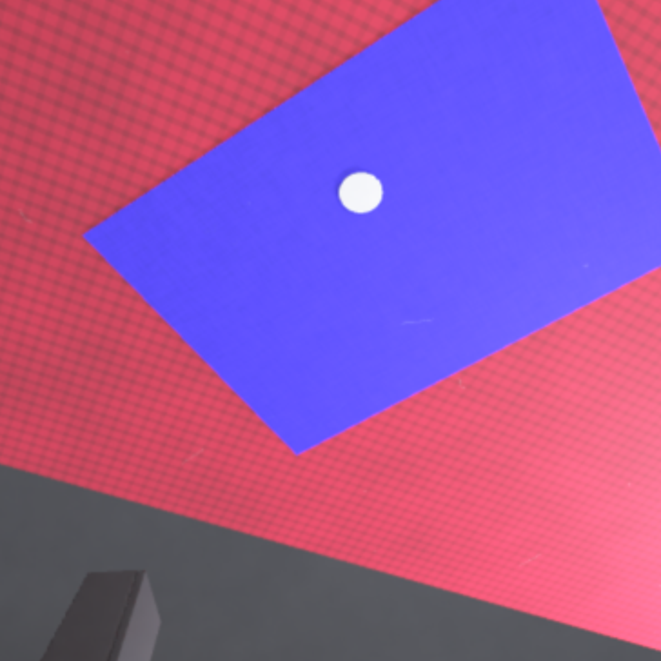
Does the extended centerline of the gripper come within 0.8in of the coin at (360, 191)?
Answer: no
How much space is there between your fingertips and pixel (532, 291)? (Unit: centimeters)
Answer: 34.2cm
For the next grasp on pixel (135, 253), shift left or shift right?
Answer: left
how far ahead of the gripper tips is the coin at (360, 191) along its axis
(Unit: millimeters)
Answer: 299mm
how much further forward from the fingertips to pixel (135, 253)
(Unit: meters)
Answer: 0.298m
